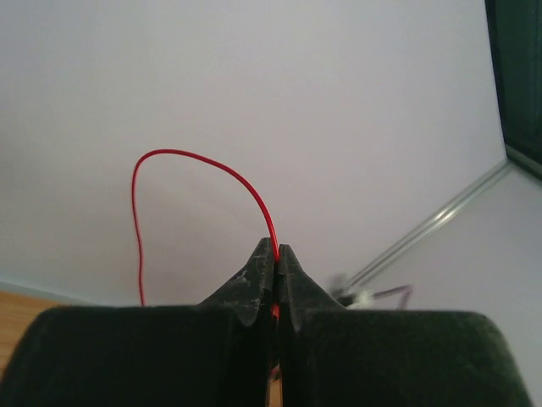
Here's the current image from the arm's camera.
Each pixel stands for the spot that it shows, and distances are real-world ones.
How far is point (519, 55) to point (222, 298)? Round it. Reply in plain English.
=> Roughly 339 cm.
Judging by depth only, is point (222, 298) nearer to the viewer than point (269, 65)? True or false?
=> true
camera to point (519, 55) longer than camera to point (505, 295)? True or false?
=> true
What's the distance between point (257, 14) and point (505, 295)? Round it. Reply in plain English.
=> It comes to 88 cm.
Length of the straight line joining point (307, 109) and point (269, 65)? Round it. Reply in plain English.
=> They're about 11 cm apart.
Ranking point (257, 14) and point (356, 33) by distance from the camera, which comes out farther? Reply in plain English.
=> Point (356, 33), by depth.
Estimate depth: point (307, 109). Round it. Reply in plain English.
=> Somewhere near 59 cm.
